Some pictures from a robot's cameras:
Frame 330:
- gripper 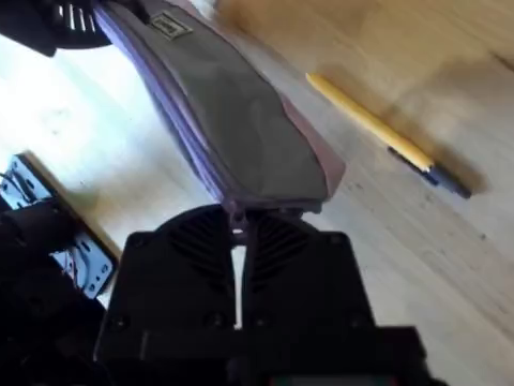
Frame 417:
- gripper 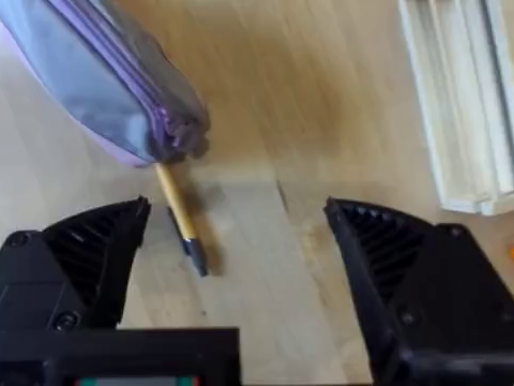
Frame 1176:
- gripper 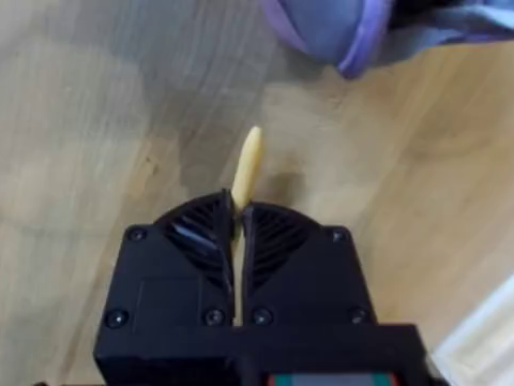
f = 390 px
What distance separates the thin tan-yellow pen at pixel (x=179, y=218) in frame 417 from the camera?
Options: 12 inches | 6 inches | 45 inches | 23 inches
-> 12 inches
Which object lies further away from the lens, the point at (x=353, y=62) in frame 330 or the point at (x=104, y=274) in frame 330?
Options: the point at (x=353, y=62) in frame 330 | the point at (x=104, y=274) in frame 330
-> the point at (x=104, y=274) in frame 330
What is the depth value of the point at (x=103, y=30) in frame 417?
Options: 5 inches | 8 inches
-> 8 inches
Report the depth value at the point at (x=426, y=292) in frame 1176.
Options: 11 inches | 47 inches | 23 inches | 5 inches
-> 11 inches
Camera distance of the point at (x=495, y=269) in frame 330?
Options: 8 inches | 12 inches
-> 12 inches
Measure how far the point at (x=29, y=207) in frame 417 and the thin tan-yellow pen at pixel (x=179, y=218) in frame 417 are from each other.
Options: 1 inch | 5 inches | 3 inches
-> 5 inches
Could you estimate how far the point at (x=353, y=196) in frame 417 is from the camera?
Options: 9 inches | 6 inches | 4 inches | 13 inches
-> 13 inches
